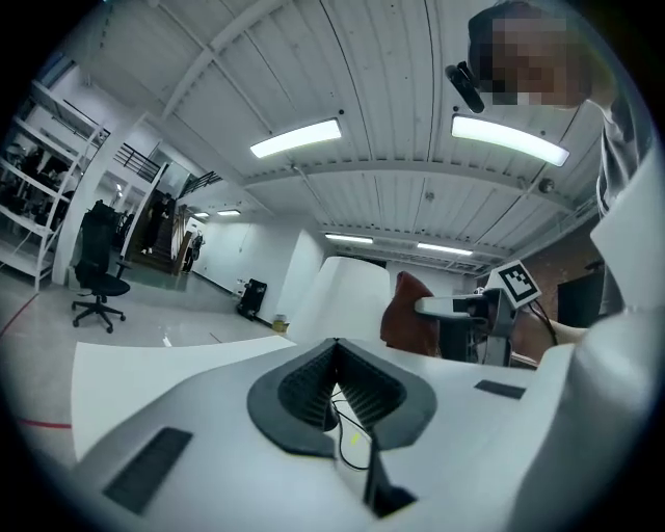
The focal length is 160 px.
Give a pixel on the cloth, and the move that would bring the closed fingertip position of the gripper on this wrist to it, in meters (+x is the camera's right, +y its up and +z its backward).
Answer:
(406, 311), offset (0.101, -0.017, -0.105)

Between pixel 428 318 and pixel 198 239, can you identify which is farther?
pixel 198 239

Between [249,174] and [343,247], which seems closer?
[249,174]

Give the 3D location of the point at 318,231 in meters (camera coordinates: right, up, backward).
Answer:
(-0.398, 0.892, -4.196)

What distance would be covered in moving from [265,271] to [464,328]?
12.409ft

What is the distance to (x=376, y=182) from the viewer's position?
2270 millimetres

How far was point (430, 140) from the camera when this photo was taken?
1323 millimetres

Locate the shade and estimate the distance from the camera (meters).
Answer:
(338, 295), 0.253 meters

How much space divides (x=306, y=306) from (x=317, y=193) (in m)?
3.044

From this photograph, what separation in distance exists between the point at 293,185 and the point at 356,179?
124.4cm

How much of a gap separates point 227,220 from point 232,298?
2791 millimetres

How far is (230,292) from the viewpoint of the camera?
3.815 m

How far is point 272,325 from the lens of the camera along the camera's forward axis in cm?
306.9

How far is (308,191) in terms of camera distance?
289.5cm

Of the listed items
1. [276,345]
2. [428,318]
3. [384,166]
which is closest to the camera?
[428,318]

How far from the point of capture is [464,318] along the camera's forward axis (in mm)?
165

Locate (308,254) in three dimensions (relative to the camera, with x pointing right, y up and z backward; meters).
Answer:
(-0.637, 0.251, -3.944)

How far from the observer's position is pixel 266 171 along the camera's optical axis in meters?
2.565

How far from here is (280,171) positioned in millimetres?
2476
